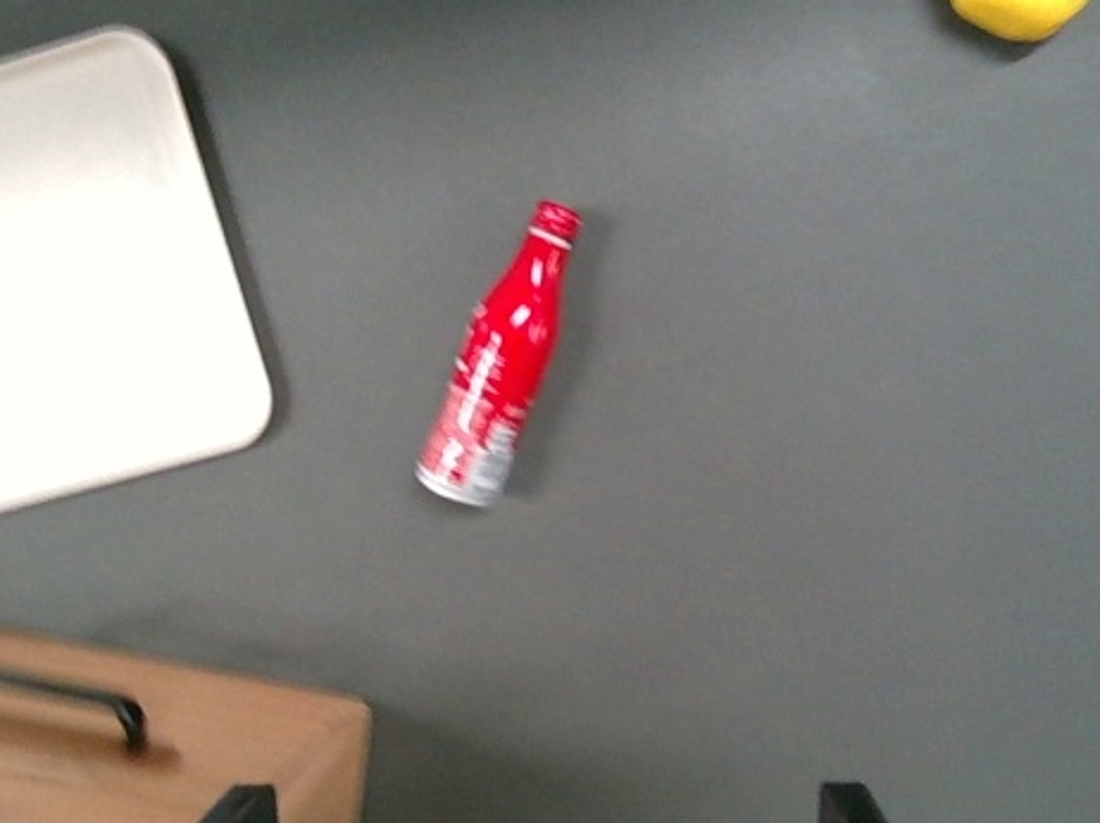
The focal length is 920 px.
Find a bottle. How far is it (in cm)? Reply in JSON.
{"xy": [494, 362], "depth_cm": 53.8}
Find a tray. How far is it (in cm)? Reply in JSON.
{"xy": [15, 272], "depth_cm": 58.0}
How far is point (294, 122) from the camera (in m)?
0.56
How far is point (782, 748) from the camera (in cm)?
60.3
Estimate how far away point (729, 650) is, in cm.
59.5
